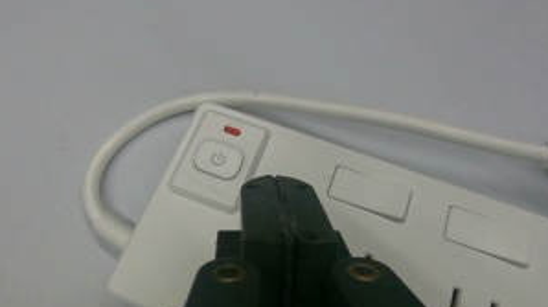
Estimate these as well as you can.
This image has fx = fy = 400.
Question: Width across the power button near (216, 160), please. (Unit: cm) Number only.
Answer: 1.4

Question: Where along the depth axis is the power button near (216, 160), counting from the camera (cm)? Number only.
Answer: 15.7

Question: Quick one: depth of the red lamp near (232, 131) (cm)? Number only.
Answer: 16.2

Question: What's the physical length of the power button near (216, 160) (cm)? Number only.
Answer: 1.9

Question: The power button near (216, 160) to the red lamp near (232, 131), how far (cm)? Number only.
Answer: 1.5

